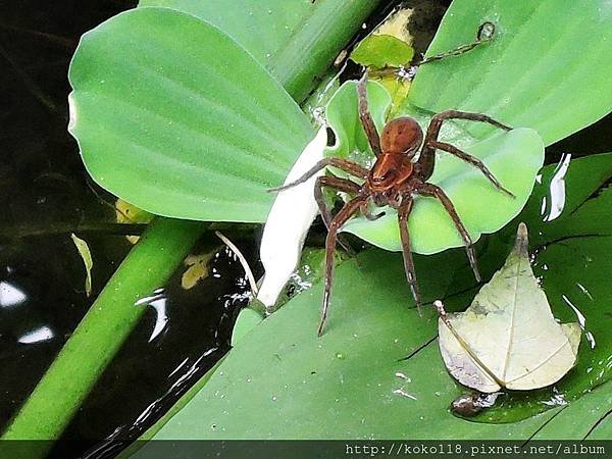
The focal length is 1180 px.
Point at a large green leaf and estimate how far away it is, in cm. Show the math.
Pixel: (182, 118)
Edges: (78, 49), (277, 182)
Size in the image = √((277 - 78)² + (182 - 49)²) = 239 px
Physical size ≈ 5.5 cm
Depth = focal length × physical size / size in the image = 1180 × 5.5 / 239 = 27.2 cm
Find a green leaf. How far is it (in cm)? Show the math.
Pixel: (339, 370)
Edges: (143, 450), (547, 416)
Size in the image = √((547 - 143)² + (450 - 416)²) = 405 px
Physical size ≈ 8.4 cm
Depth = focal length × physical size / size in the image = 1180 × 8.4 / 405 = 24.5 cm
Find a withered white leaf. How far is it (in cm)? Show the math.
Pixel: (509, 332)
Edges: (482, 391), (525, 227)
Size in the image = √((525 - 482)² + (391 - 227)²) = 170 px
Physical size ≈ 3.5 cm
Depth = focal length × physical size / size in the image = 1180 × 3.5 / 170 = 24.3 cm
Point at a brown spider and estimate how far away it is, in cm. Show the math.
Pixel: (394, 182)
Edges: (318, 333), (457, 112)
Size in the image = √((457 - 318)² + (333 - 112)²) = 261 px
Physical size ≈ 6.0 cm
Depth = focal length × physical size / size in the image = 1180 × 6.0 / 261 = 27.1 cm
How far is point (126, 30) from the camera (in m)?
0.267
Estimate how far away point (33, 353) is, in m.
0.292
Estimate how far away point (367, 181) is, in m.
0.276
